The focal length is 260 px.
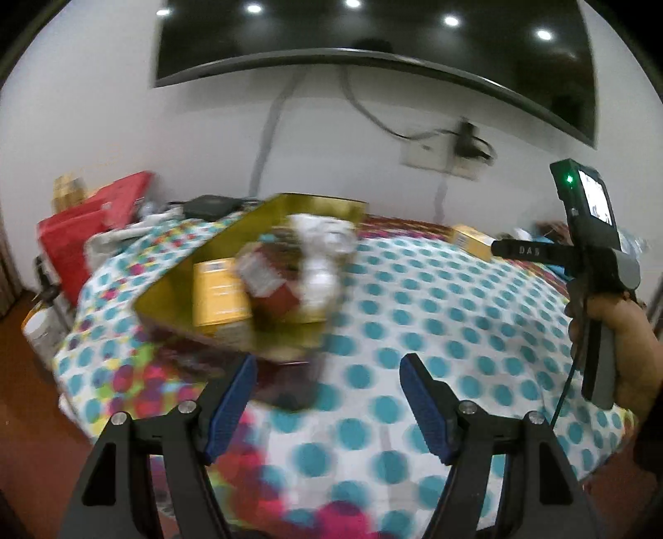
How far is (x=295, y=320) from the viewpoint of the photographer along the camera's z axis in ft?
0.72

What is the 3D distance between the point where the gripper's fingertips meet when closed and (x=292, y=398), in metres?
0.05

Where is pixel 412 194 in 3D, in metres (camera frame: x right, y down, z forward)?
(0.178, -0.192, 0.488)

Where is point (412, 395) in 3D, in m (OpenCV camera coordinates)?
(0.034, 0.044, 0.092)

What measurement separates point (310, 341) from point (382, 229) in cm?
29.9

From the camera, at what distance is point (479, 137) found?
0.39 metres

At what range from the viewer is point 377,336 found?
0.23 meters

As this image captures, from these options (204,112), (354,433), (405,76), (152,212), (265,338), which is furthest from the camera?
(152,212)

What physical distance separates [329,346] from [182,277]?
157mm

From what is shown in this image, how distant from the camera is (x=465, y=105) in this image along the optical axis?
36.1cm

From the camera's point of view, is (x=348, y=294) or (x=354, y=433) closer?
(x=354, y=433)

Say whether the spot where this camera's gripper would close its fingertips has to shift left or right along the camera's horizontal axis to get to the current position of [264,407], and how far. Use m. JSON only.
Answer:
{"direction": "left", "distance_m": 0.044}

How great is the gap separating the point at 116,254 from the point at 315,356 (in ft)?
1.41

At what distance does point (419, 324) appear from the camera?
0.802ft

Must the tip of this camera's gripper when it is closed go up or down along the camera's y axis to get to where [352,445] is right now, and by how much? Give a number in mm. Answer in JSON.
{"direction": "down", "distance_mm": 69}

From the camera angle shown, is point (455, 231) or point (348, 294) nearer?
point (348, 294)

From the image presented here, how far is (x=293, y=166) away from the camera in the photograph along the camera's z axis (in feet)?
1.58

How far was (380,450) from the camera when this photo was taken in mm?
139

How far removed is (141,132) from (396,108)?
60.9cm

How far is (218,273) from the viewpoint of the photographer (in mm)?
196

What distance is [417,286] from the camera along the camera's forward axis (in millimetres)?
302

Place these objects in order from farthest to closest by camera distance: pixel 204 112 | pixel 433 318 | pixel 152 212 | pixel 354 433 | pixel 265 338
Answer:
pixel 152 212
pixel 204 112
pixel 433 318
pixel 265 338
pixel 354 433

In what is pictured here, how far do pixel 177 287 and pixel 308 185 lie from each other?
14.63 inches

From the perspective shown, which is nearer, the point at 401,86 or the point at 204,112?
the point at 401,86

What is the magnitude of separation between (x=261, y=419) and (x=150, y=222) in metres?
0.43

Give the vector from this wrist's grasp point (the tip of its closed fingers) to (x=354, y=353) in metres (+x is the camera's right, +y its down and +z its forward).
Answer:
(0.023, 0.023, 0.081)

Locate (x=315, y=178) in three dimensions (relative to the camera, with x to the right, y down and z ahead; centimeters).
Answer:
(-2.5, -22.1, 49.3)
